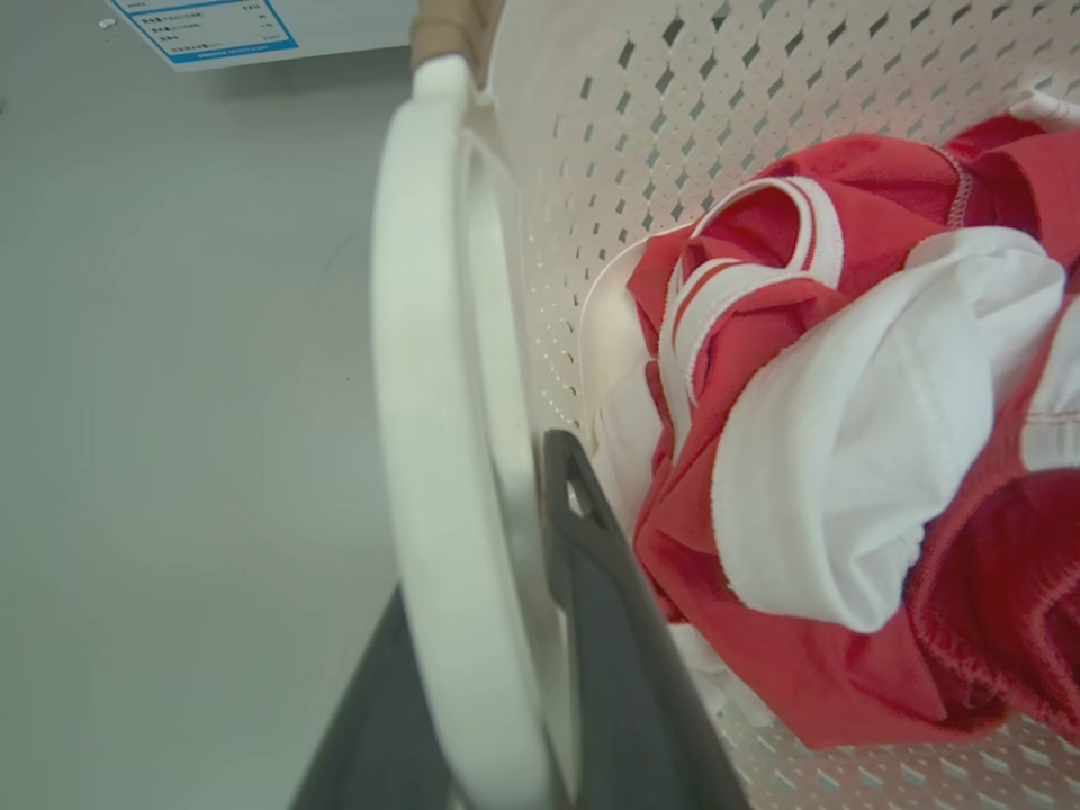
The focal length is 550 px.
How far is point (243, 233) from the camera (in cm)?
22.6
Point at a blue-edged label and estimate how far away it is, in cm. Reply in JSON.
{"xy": [224, 29], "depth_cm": 22.0}
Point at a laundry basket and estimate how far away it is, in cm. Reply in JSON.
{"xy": [593, 114], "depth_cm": 13.9}
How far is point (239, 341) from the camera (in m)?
0.223
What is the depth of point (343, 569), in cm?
21.8
